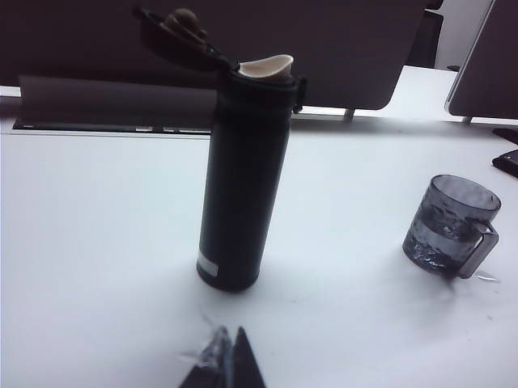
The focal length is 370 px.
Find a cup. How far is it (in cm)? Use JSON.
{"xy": [450, 225], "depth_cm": 39.9}
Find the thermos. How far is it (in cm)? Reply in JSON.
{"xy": [245, 173], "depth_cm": 28.5}
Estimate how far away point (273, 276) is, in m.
0.379
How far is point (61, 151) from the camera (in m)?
0.516
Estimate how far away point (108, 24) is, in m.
0.621
